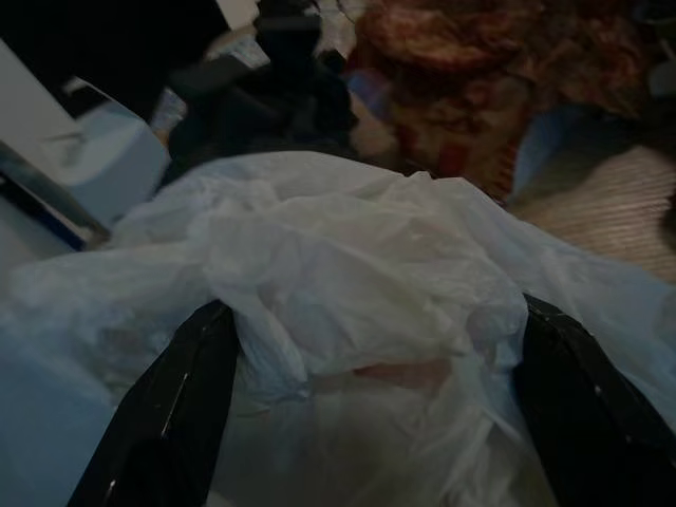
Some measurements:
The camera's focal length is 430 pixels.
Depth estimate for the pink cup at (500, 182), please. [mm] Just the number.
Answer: Pink cup not visible
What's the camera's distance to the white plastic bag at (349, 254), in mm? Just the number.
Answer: 88
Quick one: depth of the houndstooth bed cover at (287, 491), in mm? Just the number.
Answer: Can't see any houndstooth bed cover
